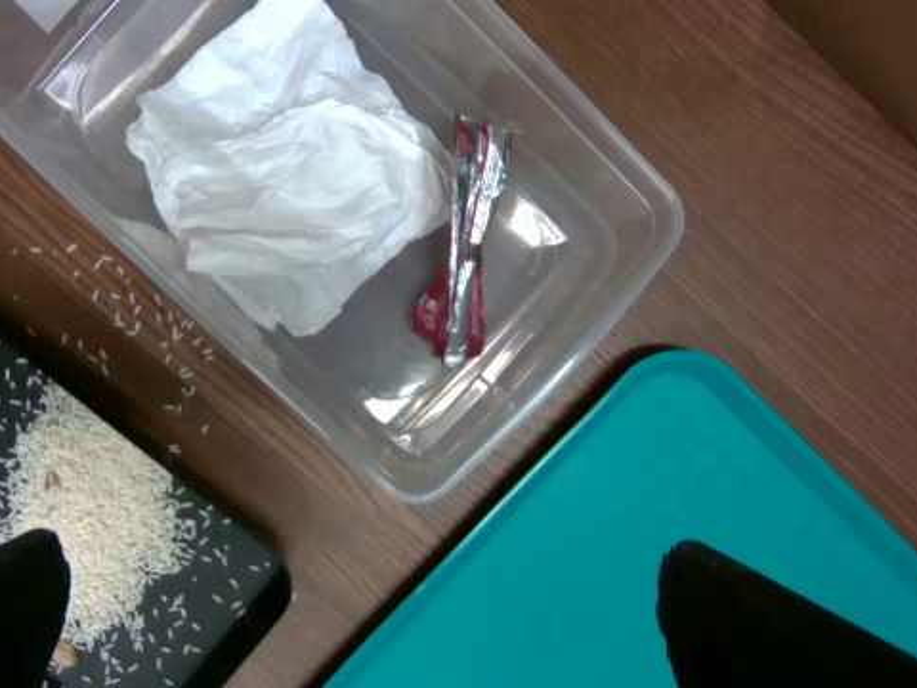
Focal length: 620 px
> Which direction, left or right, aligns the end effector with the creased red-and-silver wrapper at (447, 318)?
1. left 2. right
2
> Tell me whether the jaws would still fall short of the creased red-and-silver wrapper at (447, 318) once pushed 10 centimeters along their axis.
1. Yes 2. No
1
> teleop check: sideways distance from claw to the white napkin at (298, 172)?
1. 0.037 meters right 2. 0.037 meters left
2
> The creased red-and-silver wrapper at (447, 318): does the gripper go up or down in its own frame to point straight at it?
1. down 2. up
1
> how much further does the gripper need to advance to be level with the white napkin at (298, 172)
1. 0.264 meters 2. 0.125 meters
1
